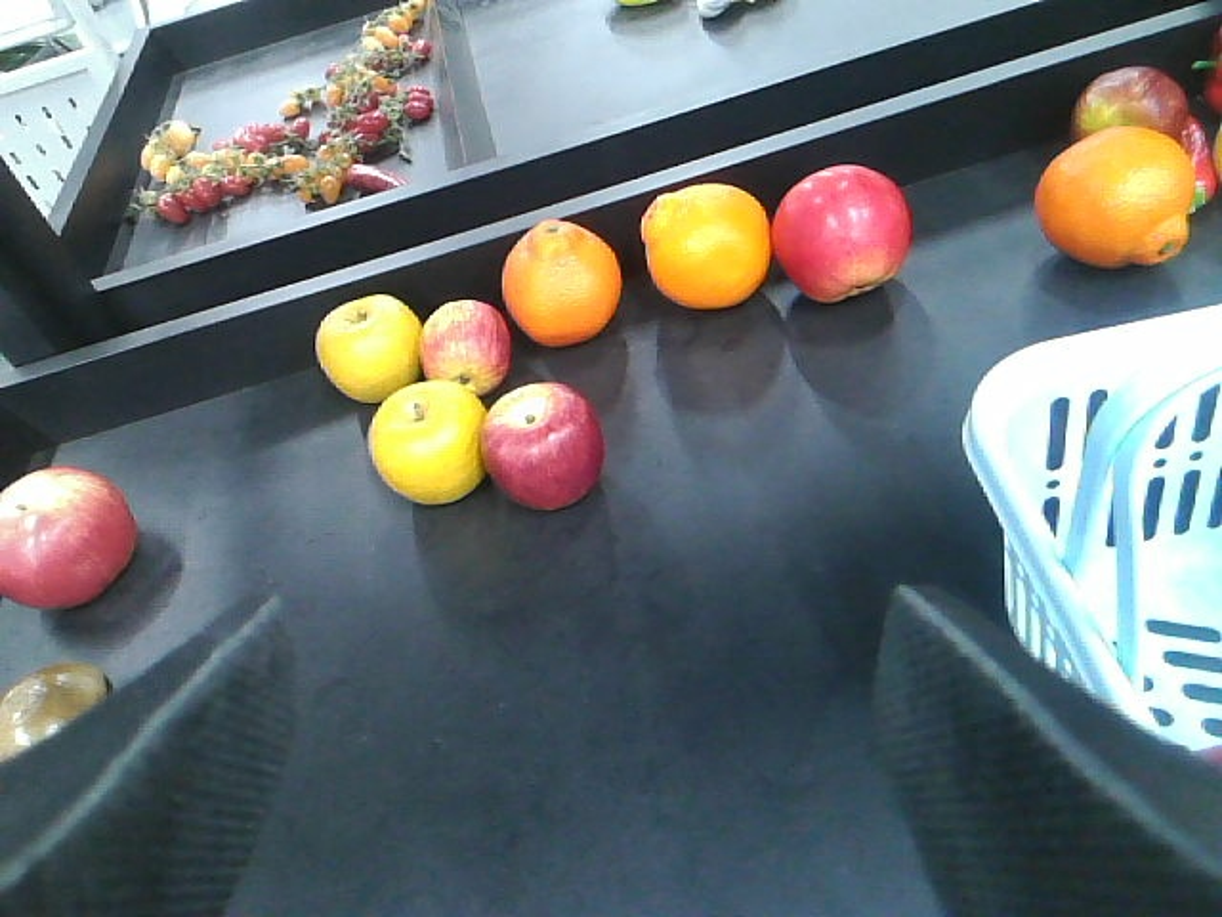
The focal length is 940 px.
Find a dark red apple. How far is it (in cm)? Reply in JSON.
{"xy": [842, 224], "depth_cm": 63.8}
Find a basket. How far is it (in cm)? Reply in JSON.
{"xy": [1093, 444], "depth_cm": 42.9}
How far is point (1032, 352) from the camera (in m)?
0.410
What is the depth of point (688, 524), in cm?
57.8
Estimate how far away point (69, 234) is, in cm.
94.0
